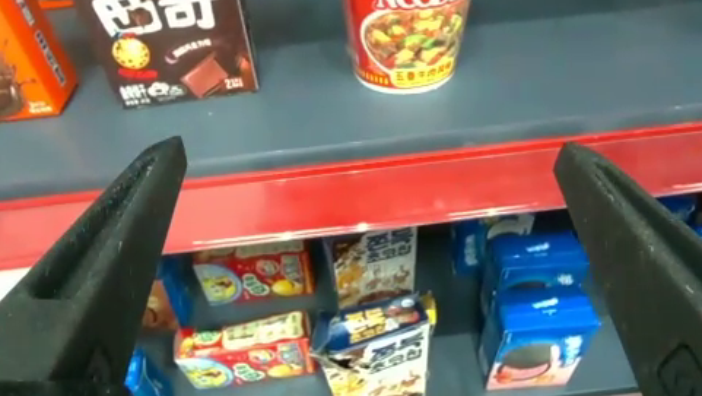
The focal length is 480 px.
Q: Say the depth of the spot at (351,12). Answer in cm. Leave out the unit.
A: 27.4
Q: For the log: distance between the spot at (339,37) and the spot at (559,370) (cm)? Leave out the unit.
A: 43.7
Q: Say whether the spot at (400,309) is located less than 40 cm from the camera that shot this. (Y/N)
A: N
